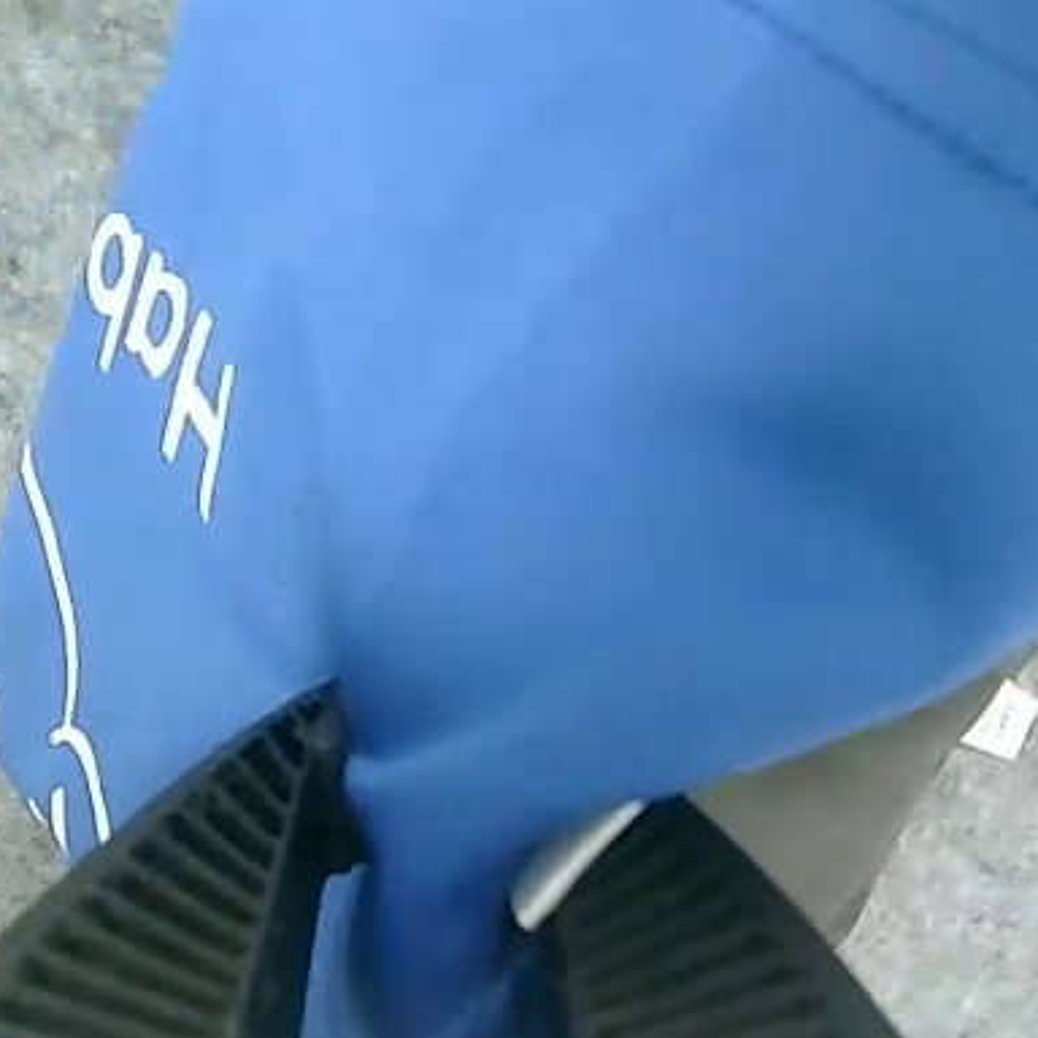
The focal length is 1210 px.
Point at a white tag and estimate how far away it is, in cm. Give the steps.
Pixel: (1001, 731)
Endpoints: (986, 752), (1028, 696)
Apparent size = sqrt((1028 - 986)**2 + (752 - 696)**2) = 70 px
Actual size ~ 1.4 cm
Depth = focal length * actual size / apparent size = 1210 * 1.4 / 70 = 24.2 cm
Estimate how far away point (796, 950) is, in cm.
9.1
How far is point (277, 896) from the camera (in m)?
0.098
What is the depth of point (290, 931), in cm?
9.9
